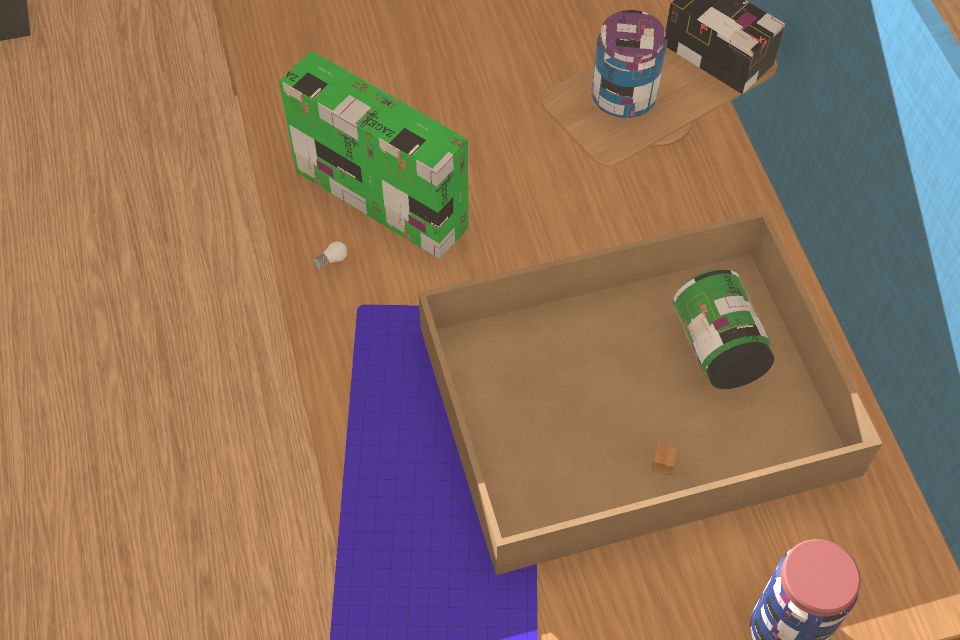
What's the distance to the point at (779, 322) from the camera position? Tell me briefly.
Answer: 144 centimetres or so.
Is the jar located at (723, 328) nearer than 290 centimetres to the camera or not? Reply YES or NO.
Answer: YES.
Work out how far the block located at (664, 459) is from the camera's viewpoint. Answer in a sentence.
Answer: The camera is 132 centimetres from the block located at (664, 459).
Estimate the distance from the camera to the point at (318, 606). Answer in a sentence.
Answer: The camera is 189 centimetres from the point at (318, 606).
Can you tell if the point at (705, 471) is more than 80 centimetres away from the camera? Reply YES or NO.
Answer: YES.
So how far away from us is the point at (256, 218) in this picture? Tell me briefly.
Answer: About 226 centimetres.
